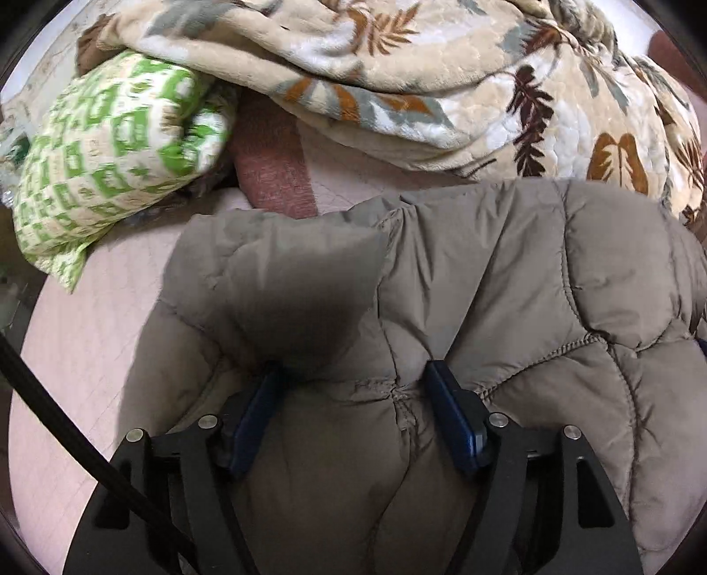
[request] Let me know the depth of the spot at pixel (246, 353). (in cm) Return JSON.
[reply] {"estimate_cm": 12.0}
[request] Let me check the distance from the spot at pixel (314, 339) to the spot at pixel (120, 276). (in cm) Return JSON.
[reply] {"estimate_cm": 30.0}
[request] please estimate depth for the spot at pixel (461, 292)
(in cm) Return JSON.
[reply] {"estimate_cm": 12.6}
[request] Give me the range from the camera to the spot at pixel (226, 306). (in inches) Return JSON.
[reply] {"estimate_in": 4.6}
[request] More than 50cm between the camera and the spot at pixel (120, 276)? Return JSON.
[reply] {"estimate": false}
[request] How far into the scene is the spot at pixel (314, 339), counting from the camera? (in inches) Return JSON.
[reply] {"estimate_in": 4.5}
